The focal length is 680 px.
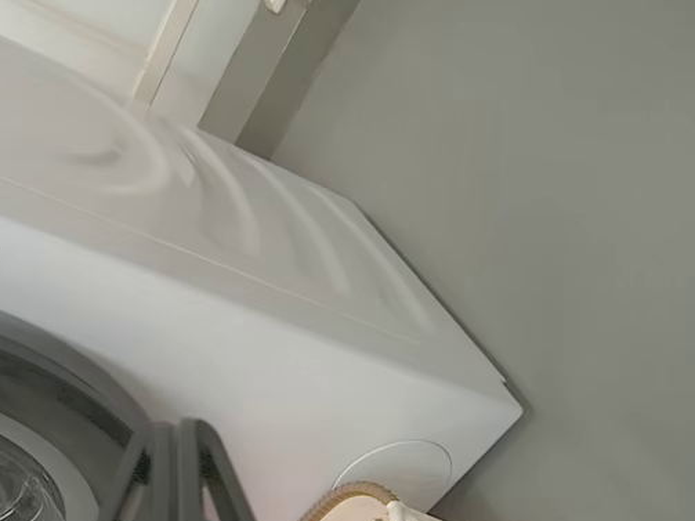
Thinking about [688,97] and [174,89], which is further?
[174,89]

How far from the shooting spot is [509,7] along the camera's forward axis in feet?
2.992

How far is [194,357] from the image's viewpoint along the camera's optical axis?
47.6 centimetres

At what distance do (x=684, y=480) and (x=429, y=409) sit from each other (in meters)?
0.176

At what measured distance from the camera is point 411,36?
107.6cm

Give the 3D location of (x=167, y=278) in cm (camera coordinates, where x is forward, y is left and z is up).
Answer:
(44.2, 11.7, -0.9)

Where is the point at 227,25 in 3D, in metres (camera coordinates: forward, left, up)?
(1.424, 0.244, 0.465)

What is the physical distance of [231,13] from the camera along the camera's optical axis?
1.418 metres

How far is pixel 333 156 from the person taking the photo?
1147 millimetres

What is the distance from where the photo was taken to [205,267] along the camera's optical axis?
1.596 ft

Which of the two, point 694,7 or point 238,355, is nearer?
point 238,355

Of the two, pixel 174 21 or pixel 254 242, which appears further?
pixel 174 21

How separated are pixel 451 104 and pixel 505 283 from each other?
0.294 m

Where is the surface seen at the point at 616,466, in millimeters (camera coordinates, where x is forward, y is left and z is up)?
(568, -201, -158)

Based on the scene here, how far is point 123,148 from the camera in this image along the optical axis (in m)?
0.634

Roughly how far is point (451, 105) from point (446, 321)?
0.351 m

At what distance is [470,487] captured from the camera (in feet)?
2.176

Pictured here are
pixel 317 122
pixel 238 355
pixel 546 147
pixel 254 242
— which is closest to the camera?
pixel 238 355

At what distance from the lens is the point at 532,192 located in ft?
2.508

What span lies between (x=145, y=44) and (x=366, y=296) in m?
0.974

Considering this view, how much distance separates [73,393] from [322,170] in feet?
2.622

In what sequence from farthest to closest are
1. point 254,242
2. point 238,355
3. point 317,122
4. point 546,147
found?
point 317,122, point 546,147, point 254,242, point 238,355

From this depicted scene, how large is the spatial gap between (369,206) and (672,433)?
1.749 feet
